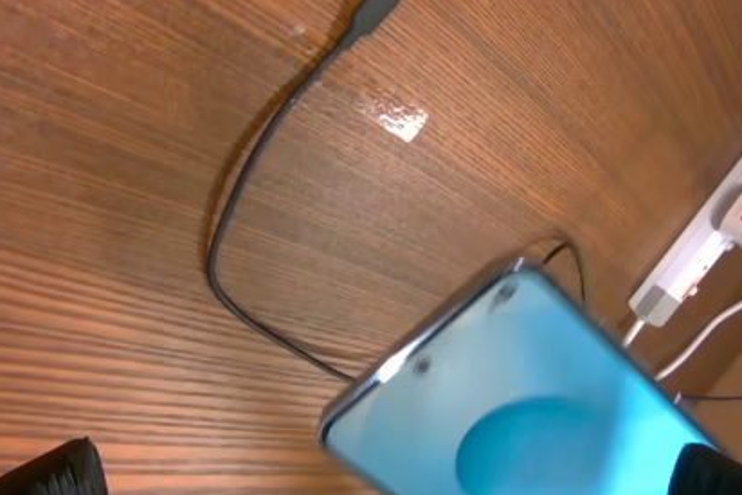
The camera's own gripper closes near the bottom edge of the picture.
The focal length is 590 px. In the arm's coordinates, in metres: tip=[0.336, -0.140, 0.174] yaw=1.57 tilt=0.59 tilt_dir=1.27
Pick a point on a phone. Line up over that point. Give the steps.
Phone: pixel (512, 429)
Going straight down, the gripper lands at: (131, 109)
Error right in the picture ≈ 0.041 m
Error up in the picture ≈ -0.029 m
Picture right, in the arm's axes = (cos(yaw), sin(yaw)) = (cos(1.57), sin(1.57)) = (0.001, 1.000)
Picture up, in the arm's axes = (-sin(yaw), cos(yaw)) = (-1.000, 0.001)
Move = error right * picture right + error up * picture up = 0.041 * (0.001, 1.000) + (-0.029) * (-1.000, 0.001) = (0.029, 0.041) m
New position = tip + move = (0.336, -0.140) + (0.029, 0.041) = (0.365, -0.099) m
Distance to move = sqrt(0.029^2 + 0.041^2) = 0.050 m
Already lined up (within 0.02 m)? 0.050 >= 0.02, so no
